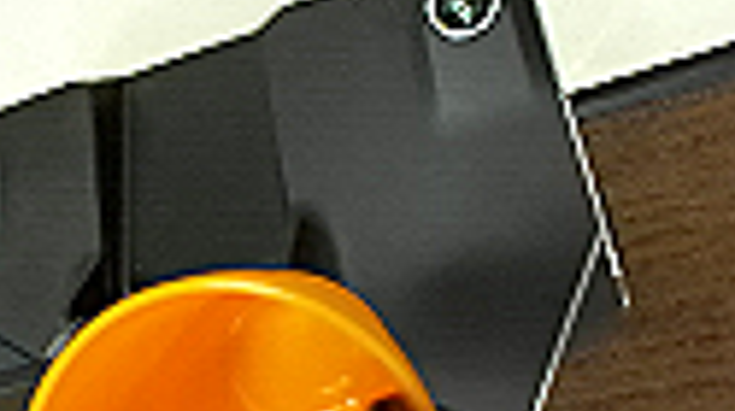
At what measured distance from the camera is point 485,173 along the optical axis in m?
0.410

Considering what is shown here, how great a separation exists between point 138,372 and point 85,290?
0.389m

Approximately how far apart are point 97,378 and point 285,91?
356 mm

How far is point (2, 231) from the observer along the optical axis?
1.694ft

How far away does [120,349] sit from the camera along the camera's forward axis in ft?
0.421

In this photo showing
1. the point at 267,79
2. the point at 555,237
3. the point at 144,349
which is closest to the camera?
the point at 144,349

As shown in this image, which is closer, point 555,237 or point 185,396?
point 185,396

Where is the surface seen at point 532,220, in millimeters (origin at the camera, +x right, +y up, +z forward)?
(119, -10, 397)

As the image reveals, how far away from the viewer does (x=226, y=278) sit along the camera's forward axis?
0.404 ft

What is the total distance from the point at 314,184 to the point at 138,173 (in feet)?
0.691

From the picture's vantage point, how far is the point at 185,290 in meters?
0.123

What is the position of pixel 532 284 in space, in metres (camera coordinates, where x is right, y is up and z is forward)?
(0.116, -0.056, 0.388)

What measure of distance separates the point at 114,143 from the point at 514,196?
390mm

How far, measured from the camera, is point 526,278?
390mm

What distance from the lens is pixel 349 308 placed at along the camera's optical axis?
13.6 cm

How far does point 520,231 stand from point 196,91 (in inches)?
13.34

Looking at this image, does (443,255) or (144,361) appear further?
(443,255)

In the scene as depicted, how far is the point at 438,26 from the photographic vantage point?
421 mm

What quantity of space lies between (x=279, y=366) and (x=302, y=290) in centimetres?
4.9

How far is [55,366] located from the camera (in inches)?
4.59

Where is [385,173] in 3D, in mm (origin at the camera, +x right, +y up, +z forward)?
(14, 26, 426)

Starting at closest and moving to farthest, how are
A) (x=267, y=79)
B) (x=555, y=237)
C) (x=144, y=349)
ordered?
(x=144, y=349)
(x=555, y=237)
(x=267, y=79)
